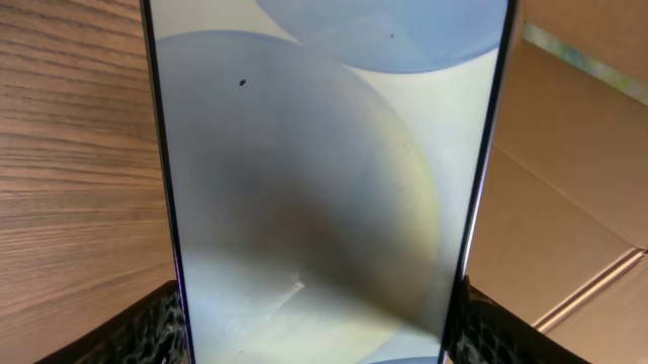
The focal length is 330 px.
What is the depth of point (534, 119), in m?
0.714
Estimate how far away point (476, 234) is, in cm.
77.0
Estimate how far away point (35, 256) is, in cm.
24.4
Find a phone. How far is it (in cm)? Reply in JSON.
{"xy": [327, 96], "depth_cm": 7.1}
